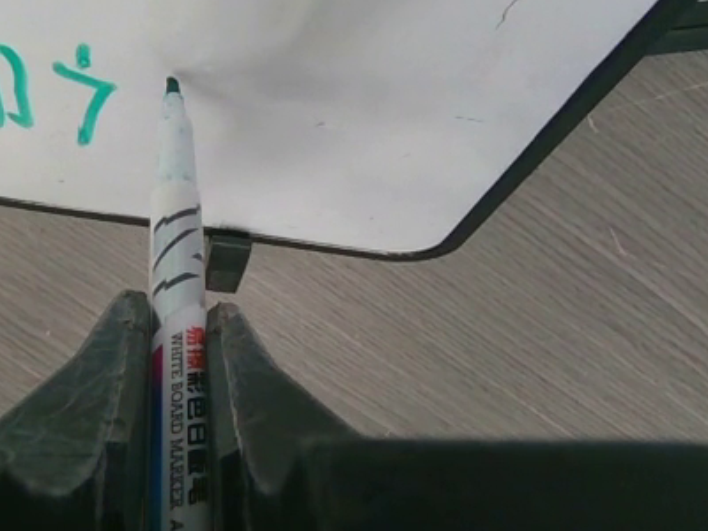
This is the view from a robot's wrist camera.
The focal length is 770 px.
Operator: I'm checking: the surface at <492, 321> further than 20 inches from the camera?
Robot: No
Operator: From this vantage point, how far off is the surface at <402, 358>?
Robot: 12.3 inches
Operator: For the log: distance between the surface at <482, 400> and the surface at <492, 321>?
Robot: 1.4 inches
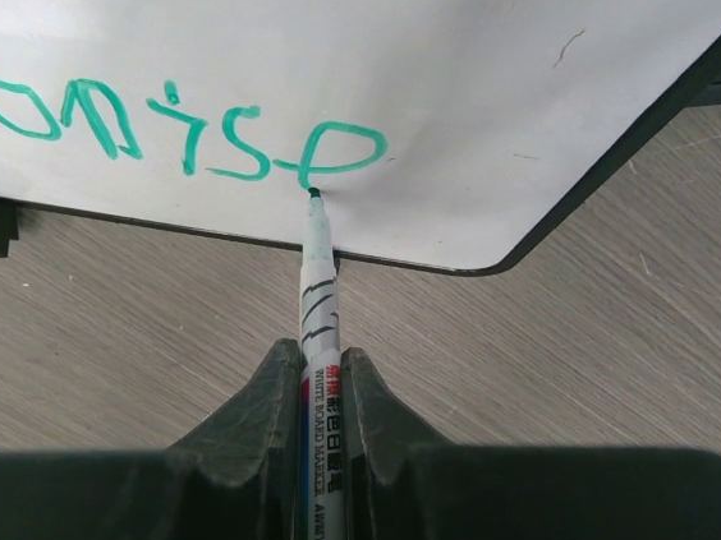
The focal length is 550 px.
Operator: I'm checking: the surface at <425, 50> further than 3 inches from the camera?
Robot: Yes
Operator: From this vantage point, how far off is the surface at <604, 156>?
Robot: 5.5 inches
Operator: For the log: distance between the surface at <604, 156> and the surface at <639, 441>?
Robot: 8.3 inches
